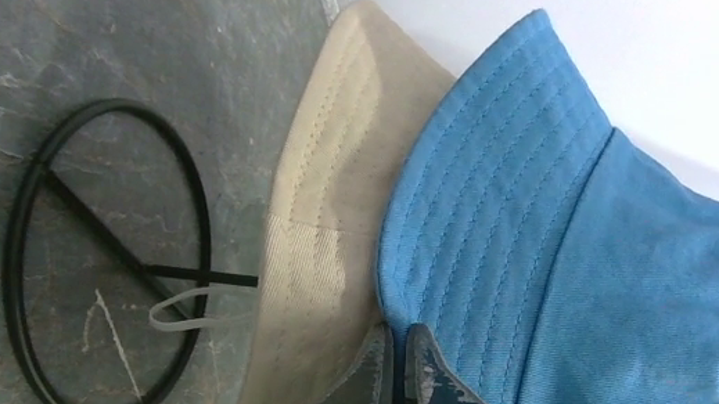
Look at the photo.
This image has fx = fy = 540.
Operator: The beige hat located at x=377, y=87: how far in front of the fingers, along the direction the hand points? I need it in millimetres.
Robot: 74
Operator: Suppose you drive the end effector forward by 17 millimeters. Would you still come up short of the blue hat located at x=601, y=299? (yes/no)
Robot: yes
Operator: Is the beige hat located at x=377, y=87 within 18 millimeters of the gripper's line of approach? (yes/no)
Robot: no
Operator: Where does the blue hat located at x=601, y=299 sit laterally compared with the fingertips? I need it in millimetres. Use signs: + is right.
Robot: +73
